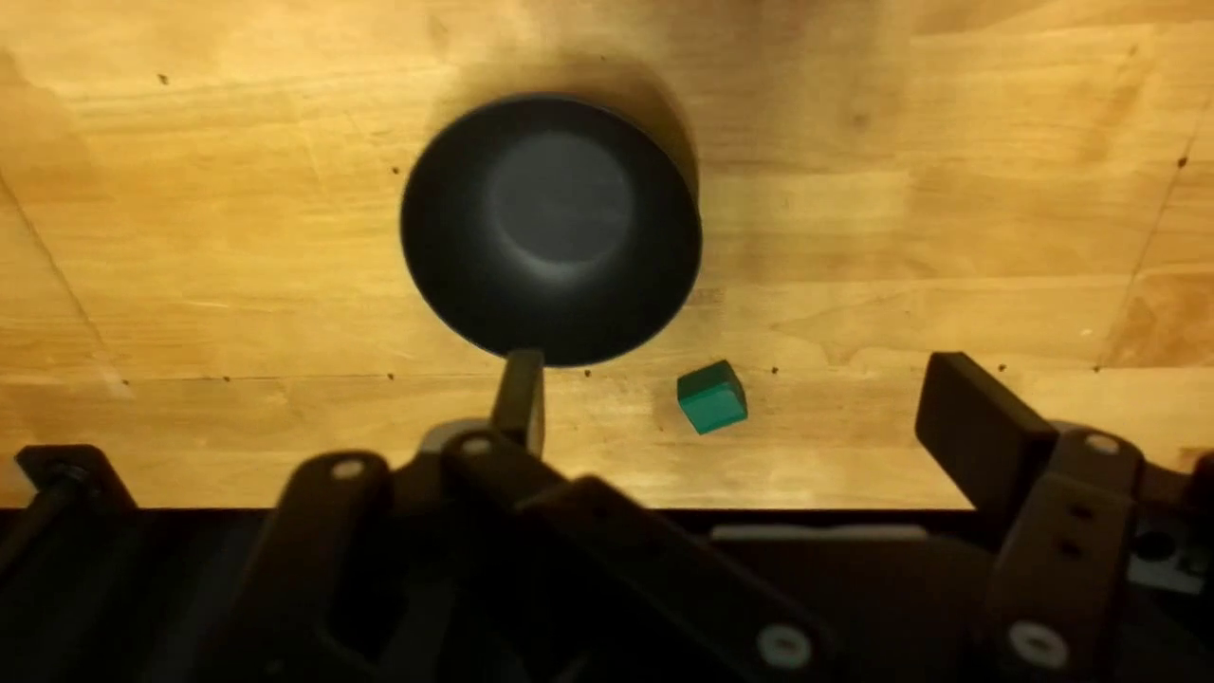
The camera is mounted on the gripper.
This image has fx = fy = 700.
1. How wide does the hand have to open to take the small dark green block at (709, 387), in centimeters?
5.1 cm
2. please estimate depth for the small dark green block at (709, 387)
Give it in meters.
0.560 m
